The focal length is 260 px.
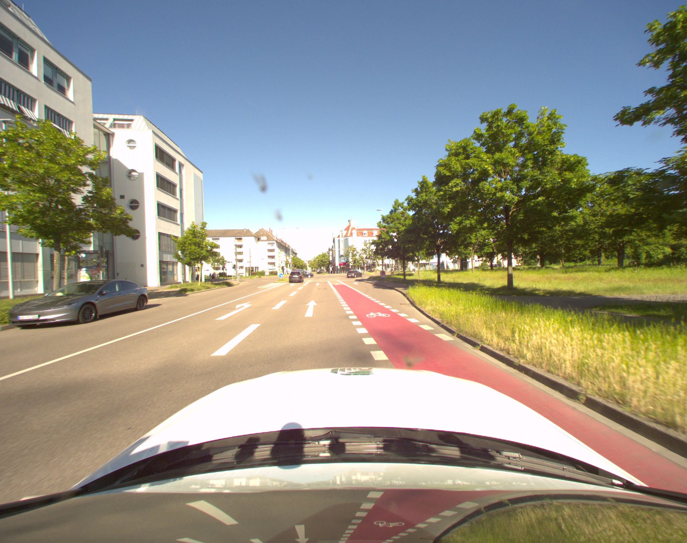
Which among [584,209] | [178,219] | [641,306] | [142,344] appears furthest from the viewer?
[178,219]

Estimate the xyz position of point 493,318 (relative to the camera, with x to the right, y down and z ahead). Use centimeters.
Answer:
(332, 109, 589)

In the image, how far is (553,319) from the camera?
204 inches

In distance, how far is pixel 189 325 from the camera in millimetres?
7764

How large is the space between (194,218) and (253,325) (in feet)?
134

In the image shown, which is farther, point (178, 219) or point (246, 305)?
point (178, 219)

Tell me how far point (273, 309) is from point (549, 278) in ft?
64.7

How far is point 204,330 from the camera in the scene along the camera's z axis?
23.4ft

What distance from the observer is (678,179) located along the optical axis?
242 inches

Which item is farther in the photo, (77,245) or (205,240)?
(205,240)

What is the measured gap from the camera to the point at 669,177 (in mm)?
6256

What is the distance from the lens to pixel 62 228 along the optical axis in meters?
11.1

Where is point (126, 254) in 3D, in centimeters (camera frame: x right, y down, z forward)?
(-2617, -184, 3028)

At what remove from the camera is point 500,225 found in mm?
12494

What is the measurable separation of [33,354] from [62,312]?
3.89 metres

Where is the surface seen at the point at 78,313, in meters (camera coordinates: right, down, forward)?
(-8.87, 1.40, 8.44)

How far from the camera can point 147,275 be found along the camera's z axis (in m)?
30.6

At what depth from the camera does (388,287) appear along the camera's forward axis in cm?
2248

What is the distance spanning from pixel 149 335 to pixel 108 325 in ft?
10.3

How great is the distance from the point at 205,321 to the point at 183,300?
1061 cm

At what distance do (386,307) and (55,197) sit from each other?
13.9m

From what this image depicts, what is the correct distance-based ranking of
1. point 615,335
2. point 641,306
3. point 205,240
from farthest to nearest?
point 205,240 → point 641,306 → point 615,335

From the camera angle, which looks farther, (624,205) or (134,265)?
(134,265)
